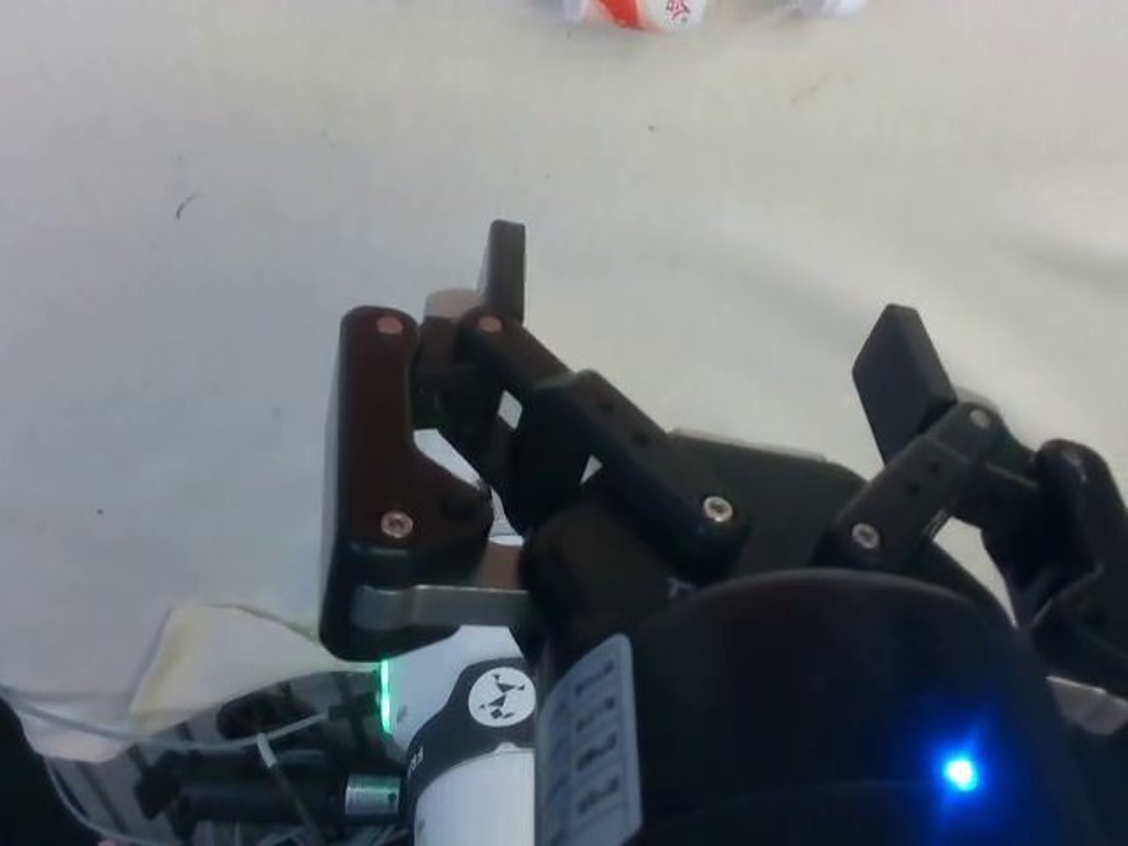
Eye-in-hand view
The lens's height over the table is 48.4 cm.
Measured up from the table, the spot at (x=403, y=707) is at 9.7 cm.
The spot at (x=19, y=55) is 0.0 cm above the table.
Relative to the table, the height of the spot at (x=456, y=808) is 17.8 cm.
